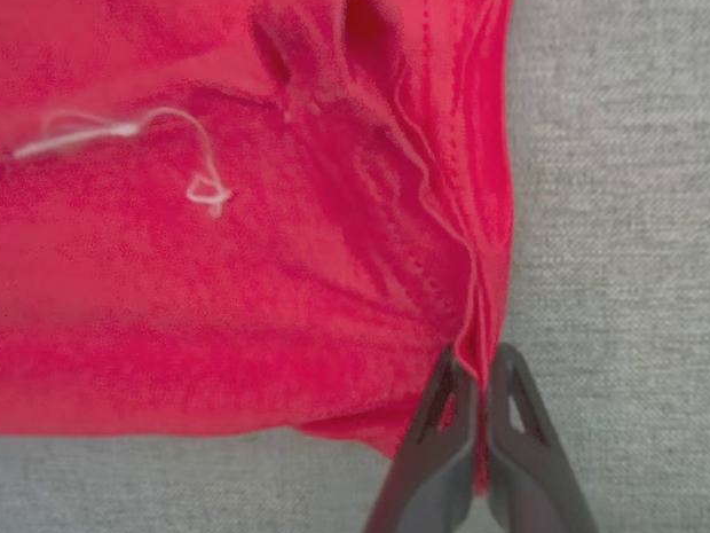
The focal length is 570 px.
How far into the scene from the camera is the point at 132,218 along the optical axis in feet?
0.398

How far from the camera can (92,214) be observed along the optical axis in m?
0.124

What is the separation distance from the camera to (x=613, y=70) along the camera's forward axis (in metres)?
0.095

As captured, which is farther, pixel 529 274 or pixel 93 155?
pixel 93 155

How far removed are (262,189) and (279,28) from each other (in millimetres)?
29

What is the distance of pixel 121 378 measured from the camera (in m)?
0.126

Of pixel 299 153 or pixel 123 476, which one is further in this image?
pixel 123 476

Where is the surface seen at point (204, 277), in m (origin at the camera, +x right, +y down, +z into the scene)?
(-0.029, 0.002, 0.118)

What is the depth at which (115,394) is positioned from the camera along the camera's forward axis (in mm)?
127

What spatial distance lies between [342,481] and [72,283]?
69 mm

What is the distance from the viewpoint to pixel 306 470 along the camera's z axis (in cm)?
11.9

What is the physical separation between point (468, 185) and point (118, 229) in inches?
2.79

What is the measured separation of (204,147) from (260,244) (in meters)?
0.021

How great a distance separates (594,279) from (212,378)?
0.256 ft

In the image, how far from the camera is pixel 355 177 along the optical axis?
106 mm

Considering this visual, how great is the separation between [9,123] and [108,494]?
0.081 metres

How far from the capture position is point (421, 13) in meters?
0.100

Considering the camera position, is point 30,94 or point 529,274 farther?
point 30,94

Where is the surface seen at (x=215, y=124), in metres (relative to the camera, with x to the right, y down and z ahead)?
(-0.026, -0.027, 0.114)

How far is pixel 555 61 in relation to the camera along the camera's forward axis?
9.8 centimetres

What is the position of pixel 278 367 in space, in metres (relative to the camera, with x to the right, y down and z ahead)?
(-0.015, 0.020, 0.115)
